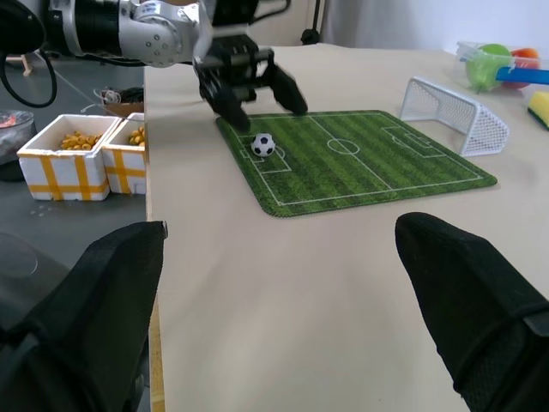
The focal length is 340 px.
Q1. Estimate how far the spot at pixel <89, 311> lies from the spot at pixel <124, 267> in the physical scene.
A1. 1.5cm

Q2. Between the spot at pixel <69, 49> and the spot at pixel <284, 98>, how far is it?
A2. 23.0cm

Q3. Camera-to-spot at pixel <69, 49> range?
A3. 34.7cm

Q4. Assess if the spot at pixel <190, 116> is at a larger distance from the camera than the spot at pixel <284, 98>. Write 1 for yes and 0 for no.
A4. 1

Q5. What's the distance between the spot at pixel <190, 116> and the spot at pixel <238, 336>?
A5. 30.0cm

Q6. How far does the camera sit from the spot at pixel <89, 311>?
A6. 6.0cm

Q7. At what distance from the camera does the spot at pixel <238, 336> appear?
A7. 16.8cm

